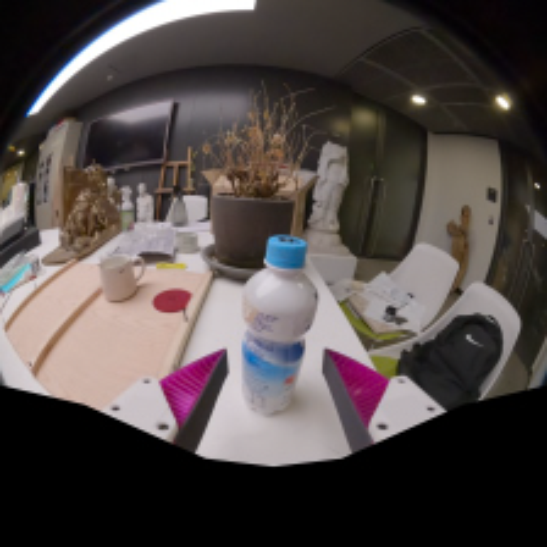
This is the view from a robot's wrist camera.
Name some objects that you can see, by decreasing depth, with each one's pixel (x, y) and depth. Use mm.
- white statue: [323, 225], 2297 mm
- wooden easel: [162, 191], 2191 mm
- white statue: [145, 203], 2025 mm
- white chair: [196, 206], 1782 mm
- white chair: [428, 272], 954 mm
- plastic bottle: [128, 211], 796 mm
- red round coaster: [169, 301], 406 mm
- white mug: [118, 284], 359 mm
- plastic bottle: [279, 304], 157 mm

